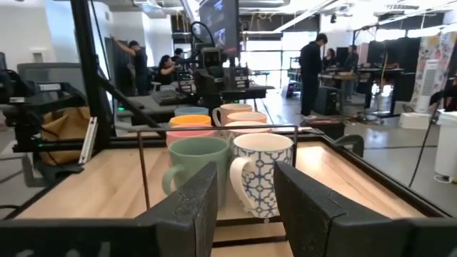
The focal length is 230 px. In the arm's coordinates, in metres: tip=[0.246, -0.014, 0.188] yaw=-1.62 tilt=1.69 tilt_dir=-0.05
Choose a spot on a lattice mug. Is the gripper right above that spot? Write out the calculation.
Lattice mug: at (262, 171)
Where the gripper would land: below the picture
Offset right in the picture ≈ 0.037 m
Offset up in the picture ≈ 0.182 m
Picture right, in the arm's axes = (cos(yaw), sin(yaw)) = (cos(-1.62), sin(-1.62)) = (-0.049, -0.999)
Picture up, in the arm's axes = (-sin(yaw), cos(yaw)) = (0.999, -0.049)
Move = offset right * picture right + offset up * picture up = 0.037 * (-0.049, -0.999) + 0.182 * (0.999, -0.049) = (0.180, -0.046) m
Target = tip + move = (0.246, -0.014) + (0.180, -0.046) = (0.426, -0.060) m
Length of the move = sqrt(0.180^2 + (-0.046)^2) = 0.186 m
Lined up (within 0.02 m)? 0.186 >= 0.02, so no
